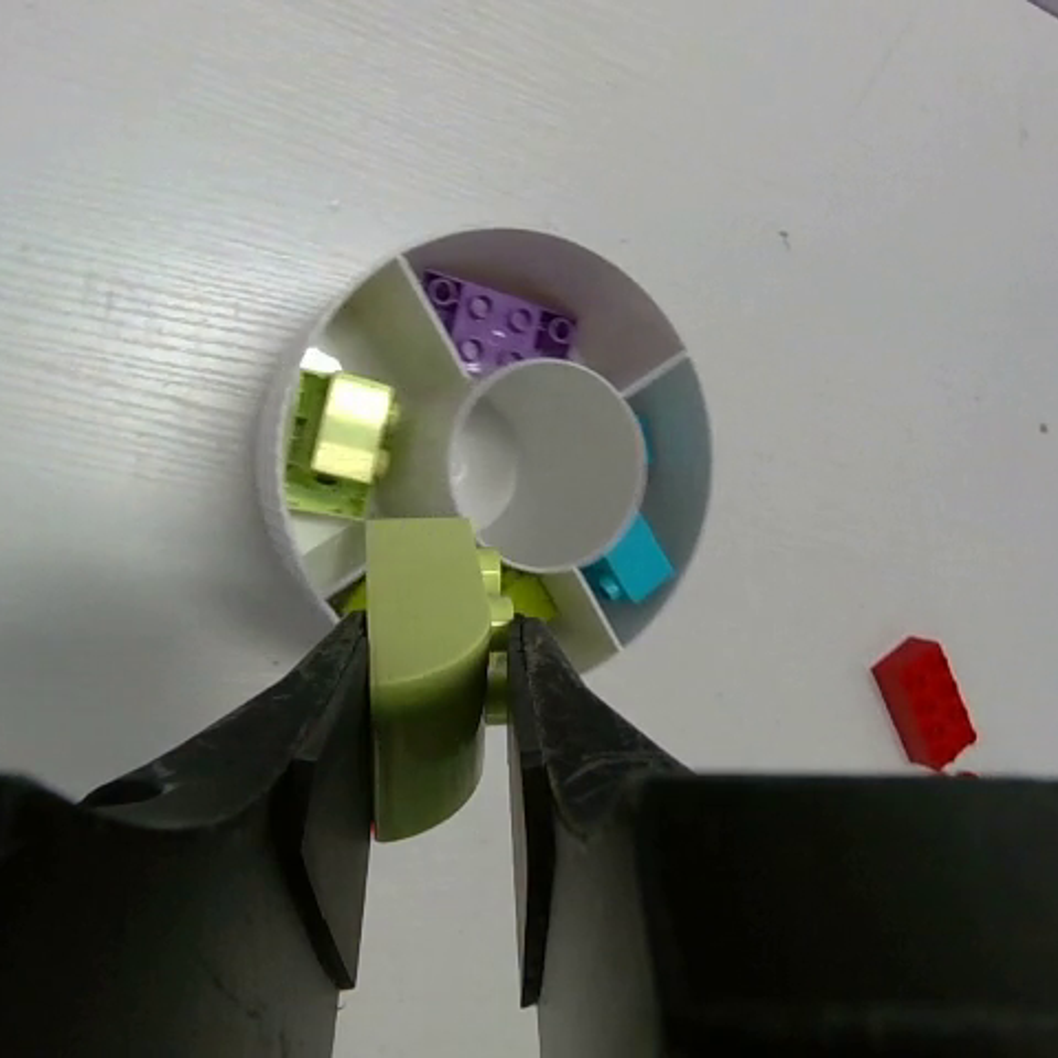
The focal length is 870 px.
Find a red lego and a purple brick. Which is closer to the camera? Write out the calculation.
Red lego: pixel (918, 684), depth ≈ 44.3 cm
Purple brick: pixel (497, 329), depth ≈ 31.5 cm
Compare the depths: 31.5 < 44.3
Answer: purple brick
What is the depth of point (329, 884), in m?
0.095
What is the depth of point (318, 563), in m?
0.274
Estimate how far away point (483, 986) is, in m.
0.389
